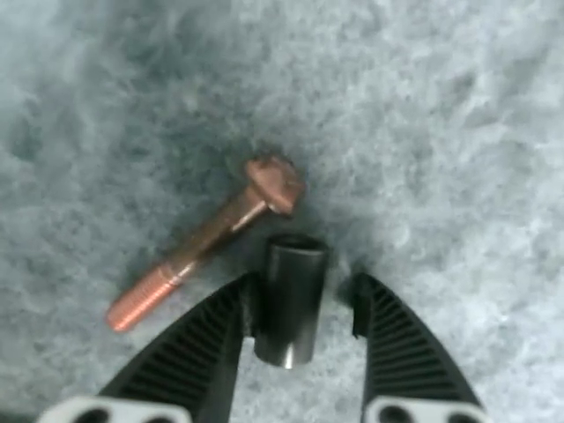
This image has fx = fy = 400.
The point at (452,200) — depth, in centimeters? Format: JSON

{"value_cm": 12.8}

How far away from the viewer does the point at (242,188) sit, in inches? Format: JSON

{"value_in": 5.2}

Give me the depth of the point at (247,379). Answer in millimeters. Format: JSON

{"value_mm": 150}

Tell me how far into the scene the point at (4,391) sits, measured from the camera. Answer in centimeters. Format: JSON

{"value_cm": 15.5}

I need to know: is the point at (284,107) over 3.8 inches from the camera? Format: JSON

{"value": true}

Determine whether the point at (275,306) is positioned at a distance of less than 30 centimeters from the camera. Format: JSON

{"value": true}

